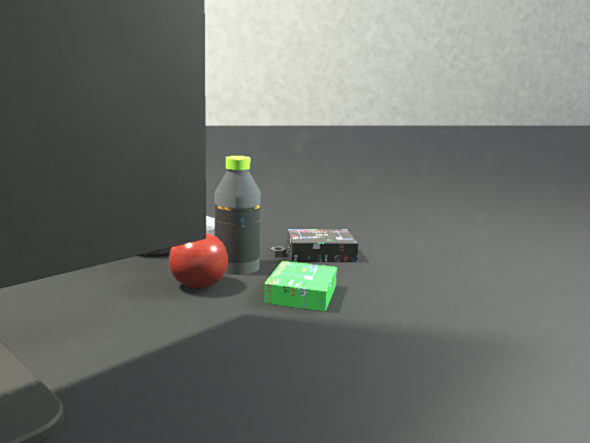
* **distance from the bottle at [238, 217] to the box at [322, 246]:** 133 mm
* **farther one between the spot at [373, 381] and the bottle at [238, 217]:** the bottle at [238, 217]
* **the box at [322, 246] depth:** 681 mm
